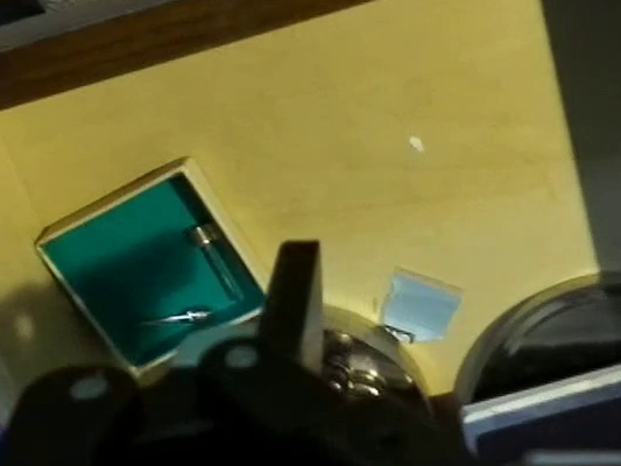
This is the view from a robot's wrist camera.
Measured side to side, is the green-lined box larger than 0.03 metres? Yes.
Depth of the dark round dish from the viewer in m? A rough figure will do. 0.38 metres.
What depth would a depth sensor at the camera report for the green-lined box in m? A rough figure will do. 0.36 metres.
